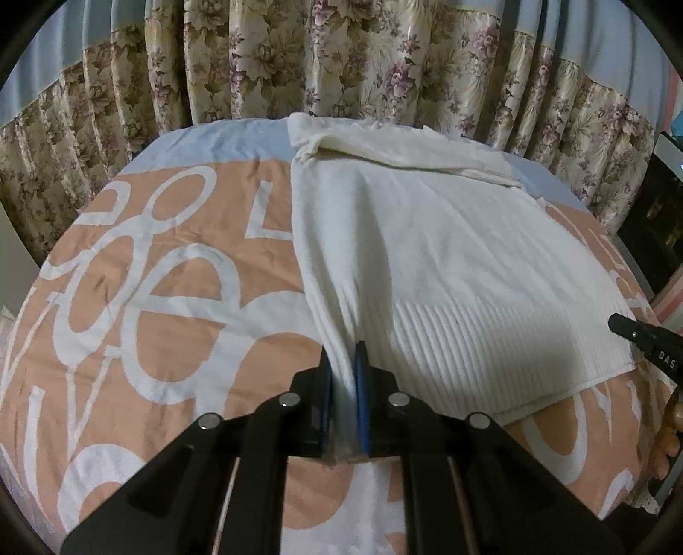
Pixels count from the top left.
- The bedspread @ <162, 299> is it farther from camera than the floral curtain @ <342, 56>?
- No
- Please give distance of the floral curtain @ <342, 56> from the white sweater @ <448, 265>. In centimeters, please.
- 68 centimeters
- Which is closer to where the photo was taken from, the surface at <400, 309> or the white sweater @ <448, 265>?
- The surface at <400, 309>
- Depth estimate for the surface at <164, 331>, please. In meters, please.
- 0.16 meters
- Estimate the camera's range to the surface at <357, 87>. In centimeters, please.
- 64 centimeters
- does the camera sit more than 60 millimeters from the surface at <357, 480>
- Yes
